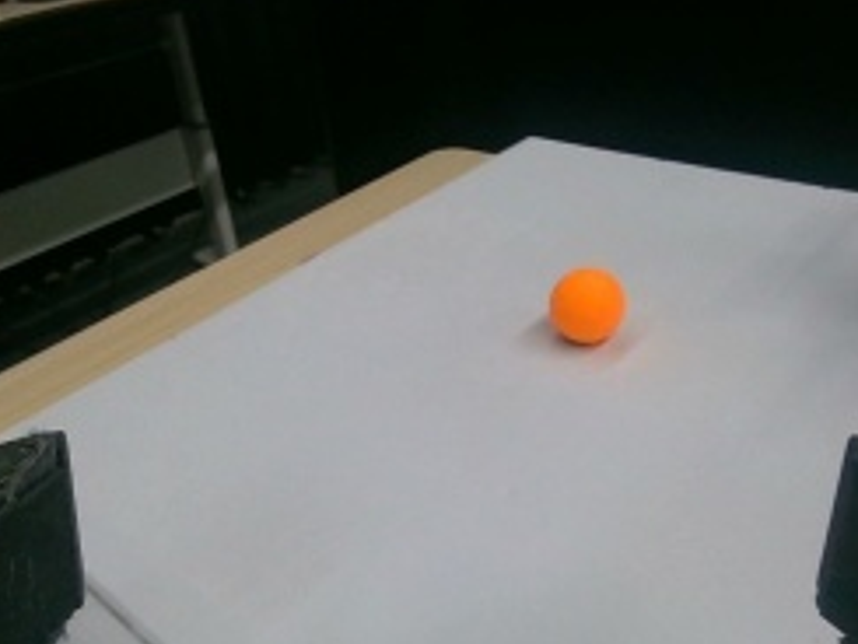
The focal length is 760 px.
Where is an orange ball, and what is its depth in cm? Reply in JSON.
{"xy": [590, 302], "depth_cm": 40.1}
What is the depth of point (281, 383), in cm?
43.5
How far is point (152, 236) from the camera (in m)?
2.356
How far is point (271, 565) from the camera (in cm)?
32.1
